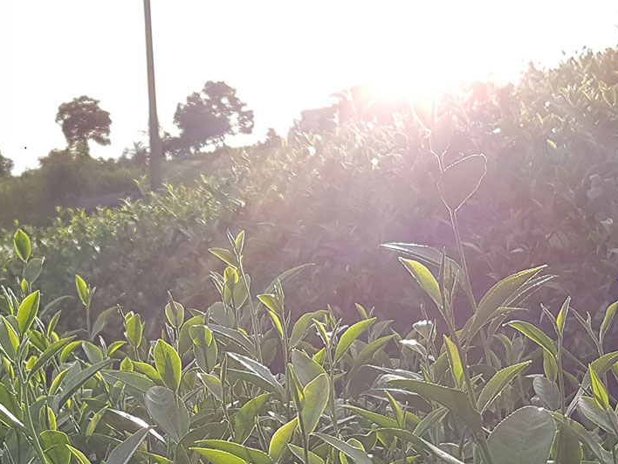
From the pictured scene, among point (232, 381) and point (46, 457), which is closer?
point (46, 457)

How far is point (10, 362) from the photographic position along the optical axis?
117cm

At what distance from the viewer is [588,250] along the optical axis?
2817 mm

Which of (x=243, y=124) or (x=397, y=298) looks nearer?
(x=397, y=298)

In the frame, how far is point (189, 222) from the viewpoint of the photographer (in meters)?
4.82

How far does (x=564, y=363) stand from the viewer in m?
2.88

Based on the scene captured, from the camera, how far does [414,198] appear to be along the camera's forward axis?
3312 mm

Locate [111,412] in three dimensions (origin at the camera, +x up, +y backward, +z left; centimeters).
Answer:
(-25, -116, 28)

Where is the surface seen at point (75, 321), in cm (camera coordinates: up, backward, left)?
(-52, -481, 137)

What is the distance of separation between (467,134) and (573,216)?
31.8 inches

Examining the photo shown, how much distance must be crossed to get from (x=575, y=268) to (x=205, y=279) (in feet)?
5.75

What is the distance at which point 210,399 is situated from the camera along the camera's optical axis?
4.47 feet

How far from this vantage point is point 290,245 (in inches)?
149

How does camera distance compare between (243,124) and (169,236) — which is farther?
(243,124)

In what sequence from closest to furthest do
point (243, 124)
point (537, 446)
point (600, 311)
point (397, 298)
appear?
point (537, 446) < point (600, 311) < point (397, 298) < point (243, 124)

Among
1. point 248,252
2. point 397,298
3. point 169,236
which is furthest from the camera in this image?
point 169,236

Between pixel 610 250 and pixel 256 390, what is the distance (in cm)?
146

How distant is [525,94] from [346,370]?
8.33ft

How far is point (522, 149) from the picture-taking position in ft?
10.8

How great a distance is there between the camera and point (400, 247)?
106cm

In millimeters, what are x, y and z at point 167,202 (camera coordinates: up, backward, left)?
(210, -5860, 1008)

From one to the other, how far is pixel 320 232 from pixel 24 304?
2560 millimetres

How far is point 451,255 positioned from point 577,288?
47cm
